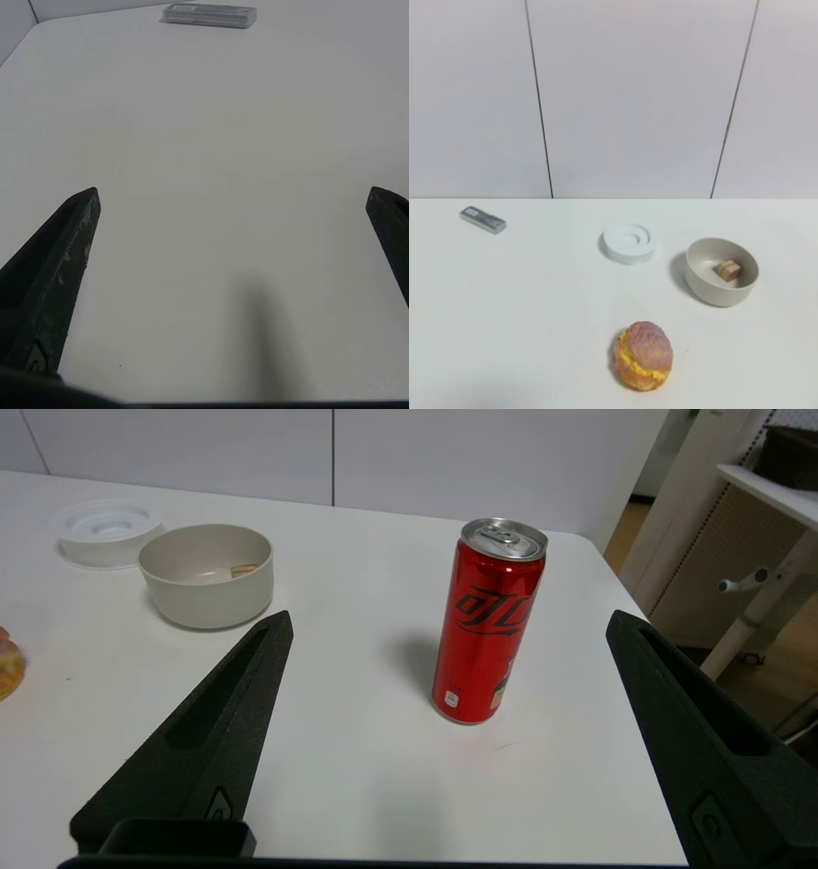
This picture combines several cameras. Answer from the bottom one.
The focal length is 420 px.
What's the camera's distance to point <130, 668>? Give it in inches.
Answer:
I'd estimate 12.9 inches.
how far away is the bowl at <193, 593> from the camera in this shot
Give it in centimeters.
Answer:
Close to 33.5 centimeters.
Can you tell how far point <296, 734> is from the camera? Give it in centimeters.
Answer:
Point <296, 734> sits about 30.0 centimeters away.
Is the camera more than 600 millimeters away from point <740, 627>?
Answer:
Yes
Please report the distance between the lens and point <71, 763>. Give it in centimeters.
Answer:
Roughly 26.0 centimeters.
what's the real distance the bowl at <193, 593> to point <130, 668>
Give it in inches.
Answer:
The distance is about 3.0 inches.
